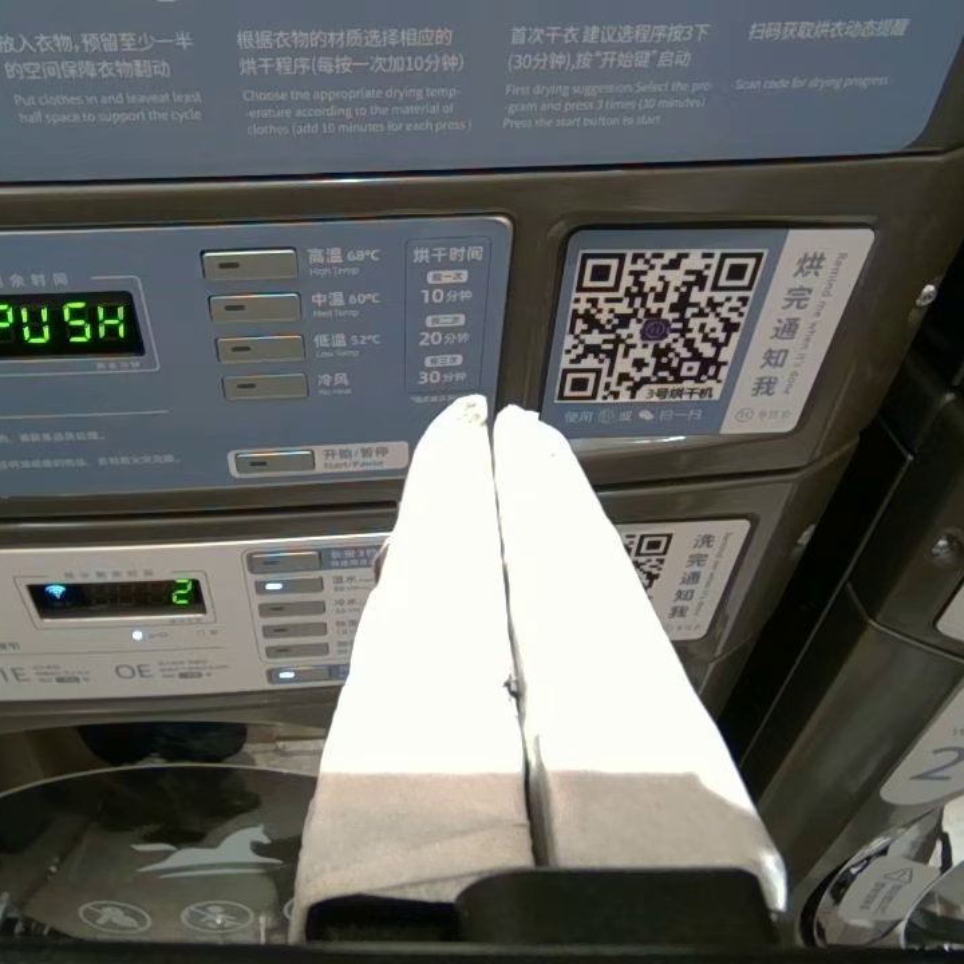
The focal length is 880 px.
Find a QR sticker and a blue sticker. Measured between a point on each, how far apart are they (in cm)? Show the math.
QR sticker: pixel (660, 303), depth ≈ 28.9 cm
Blue sticker: pixel (54, 89), depth ≈ 22.0 cm
Offset across the image ≈ 17.7 cm
Depth offset = 28.9 − 22.0 = 6.9 cm
Distance = √(offset across the image² + depth offset²) = √(17.7² + 6.9²) = 19.0 cm
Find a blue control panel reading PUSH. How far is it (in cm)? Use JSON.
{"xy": [137, 359], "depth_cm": 27.8}
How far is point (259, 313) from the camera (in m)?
0.269
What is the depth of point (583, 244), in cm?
26.8
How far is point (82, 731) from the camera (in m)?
0.474
